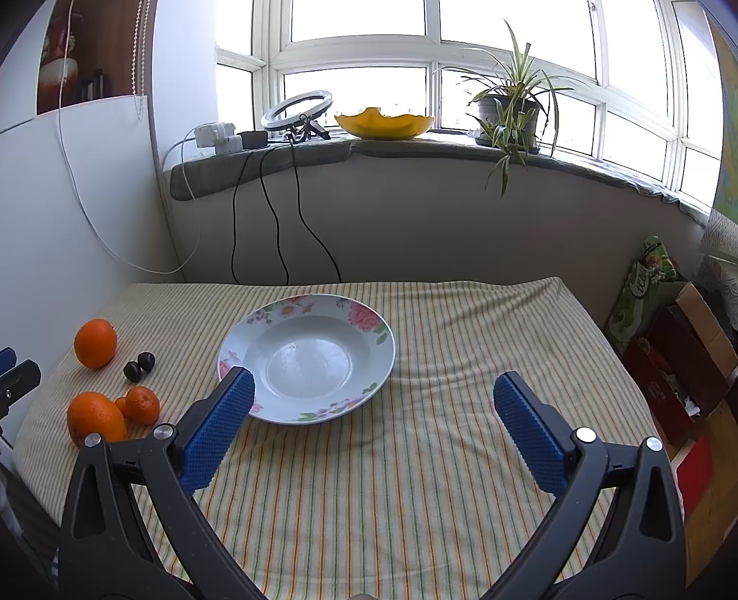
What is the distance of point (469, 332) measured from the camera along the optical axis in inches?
13.24

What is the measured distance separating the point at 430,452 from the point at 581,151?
158.0cm

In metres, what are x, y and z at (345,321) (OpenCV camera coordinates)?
(-0.026, 0.025, 0.330)

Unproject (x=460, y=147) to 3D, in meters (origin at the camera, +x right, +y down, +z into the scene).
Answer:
(0.166, -0.276, 0.454)

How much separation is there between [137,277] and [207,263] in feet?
0.58

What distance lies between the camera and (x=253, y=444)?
21.7cm

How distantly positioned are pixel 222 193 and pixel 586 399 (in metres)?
0.68

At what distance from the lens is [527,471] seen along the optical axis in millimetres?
182

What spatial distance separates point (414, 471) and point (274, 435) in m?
0.12

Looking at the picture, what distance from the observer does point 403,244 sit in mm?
566

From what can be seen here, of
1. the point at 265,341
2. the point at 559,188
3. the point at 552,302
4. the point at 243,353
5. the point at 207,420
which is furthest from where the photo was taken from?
the point at 559,188

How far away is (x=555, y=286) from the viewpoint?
388 mm

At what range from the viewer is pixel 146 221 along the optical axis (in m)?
0.50

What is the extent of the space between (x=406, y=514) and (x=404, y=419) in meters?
0.09

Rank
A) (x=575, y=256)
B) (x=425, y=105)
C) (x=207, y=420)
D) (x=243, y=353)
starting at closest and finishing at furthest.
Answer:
(x=207, y=420) → (x=243, y=353) → (x=575, y=256) → (x=425, y=105)

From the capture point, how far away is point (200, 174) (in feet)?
1.63

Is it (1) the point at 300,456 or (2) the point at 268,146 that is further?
(2) the point at 268,146

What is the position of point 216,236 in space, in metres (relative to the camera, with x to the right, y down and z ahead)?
(-0.334, -0.136, 0.559)

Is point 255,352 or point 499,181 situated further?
point 499,181

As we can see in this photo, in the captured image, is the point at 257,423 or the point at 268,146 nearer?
the point at 257,423

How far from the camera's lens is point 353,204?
522 millimetres

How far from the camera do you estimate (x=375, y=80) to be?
0.99m

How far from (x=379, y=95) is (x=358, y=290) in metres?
1.07
